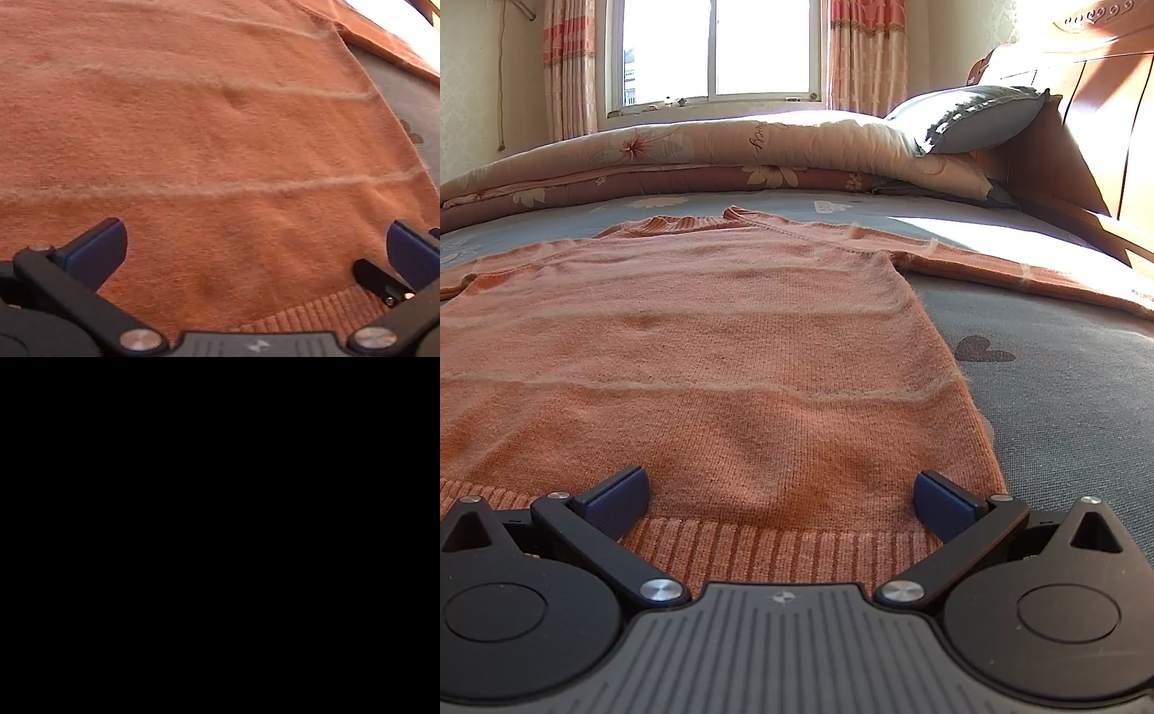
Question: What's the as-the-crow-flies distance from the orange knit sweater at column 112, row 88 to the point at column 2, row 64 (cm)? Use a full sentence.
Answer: Between the orange knit sweater at column 112, row 88 and the point at column 2, row 64, the distance is 7.3 centimeters.

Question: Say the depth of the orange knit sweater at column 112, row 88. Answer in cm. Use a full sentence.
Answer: Seen from the camera, the orange knit sweater at column 112, row 88 lies at a depth of 23.9 centimeters.

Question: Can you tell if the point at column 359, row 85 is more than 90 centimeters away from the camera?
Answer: No

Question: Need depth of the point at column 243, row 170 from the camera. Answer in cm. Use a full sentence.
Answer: Along the camera's viewing axis, the point at column 243, row 170 is 24.9 centimeters out.

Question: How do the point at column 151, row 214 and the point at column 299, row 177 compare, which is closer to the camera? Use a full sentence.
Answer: Of the point at column 151, row 214 and the point at column 299, row 177, the camera is closer to the point at column 151, row 214.

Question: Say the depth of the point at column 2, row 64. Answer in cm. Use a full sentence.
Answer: The camera is separated from the point at column 2, row 64 by 20.8 centimeters.

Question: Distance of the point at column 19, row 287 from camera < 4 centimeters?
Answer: No

